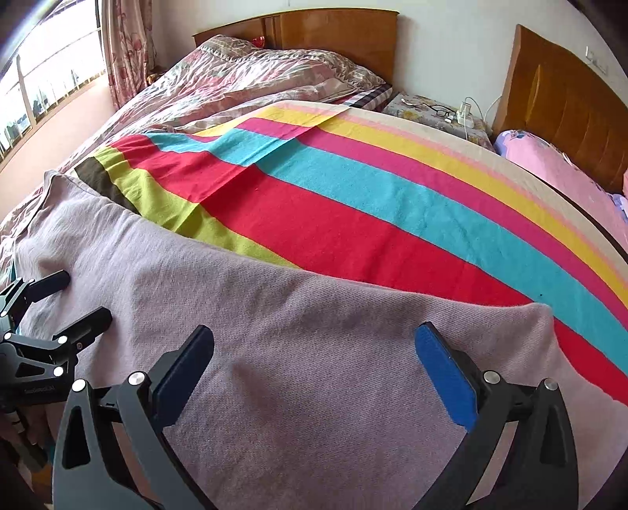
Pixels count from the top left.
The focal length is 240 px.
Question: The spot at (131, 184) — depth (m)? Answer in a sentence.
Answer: Looking through the camera, the spot at (131, 184) is about 0.221 meters away.

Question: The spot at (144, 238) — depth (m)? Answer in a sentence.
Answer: Looking through the camera, the spot at (144, 238) is about 0.144 meters away.

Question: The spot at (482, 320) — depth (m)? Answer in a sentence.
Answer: Looking through the camera, the spot at (482, 320) is about 0.100 meters away.

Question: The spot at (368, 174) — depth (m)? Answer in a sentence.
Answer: Looking through the camera, the spot at (368, 174) is about 0.207 meters away.

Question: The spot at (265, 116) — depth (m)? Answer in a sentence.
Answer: Looking through the camera, the spot at (265, 116) is about 0.298 meters away.

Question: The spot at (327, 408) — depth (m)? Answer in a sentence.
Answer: Looking through the camera, the spot at (327, 408) is about 0.095 meters away.

